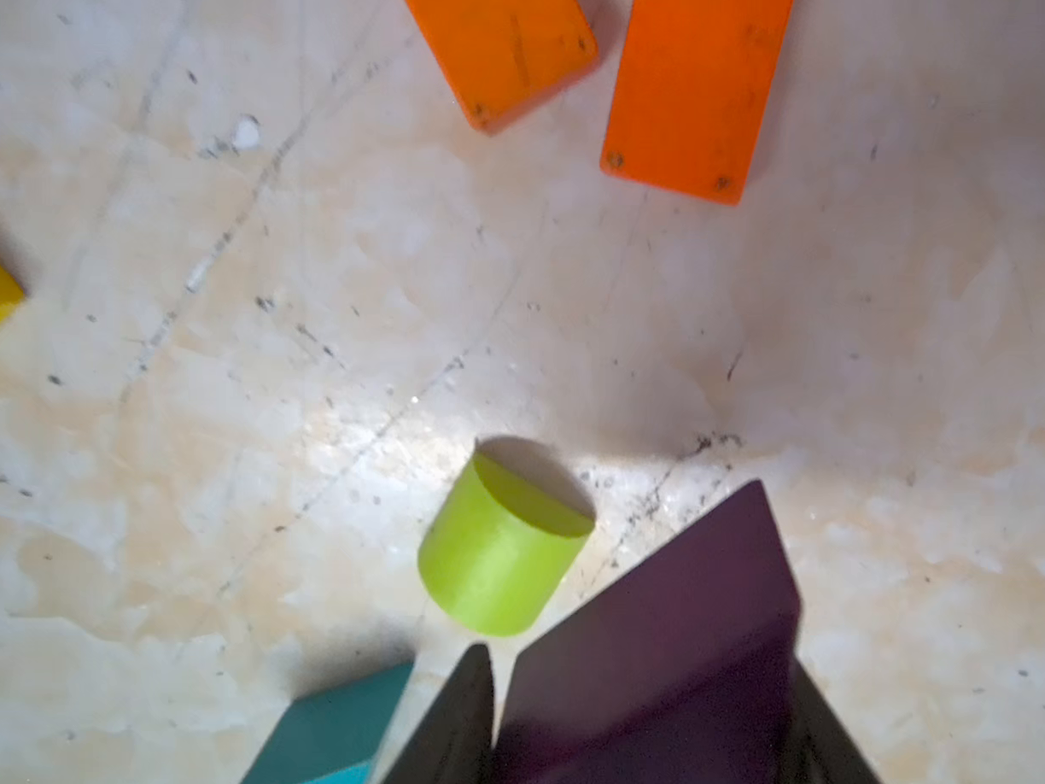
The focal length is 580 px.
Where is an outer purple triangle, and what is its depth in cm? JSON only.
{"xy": [652, 691], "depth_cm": 8.0}
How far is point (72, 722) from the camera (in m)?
0.165
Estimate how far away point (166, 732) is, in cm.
16.6
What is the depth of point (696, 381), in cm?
14.2
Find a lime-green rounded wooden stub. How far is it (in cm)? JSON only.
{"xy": [504, 541], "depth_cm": 13.4}
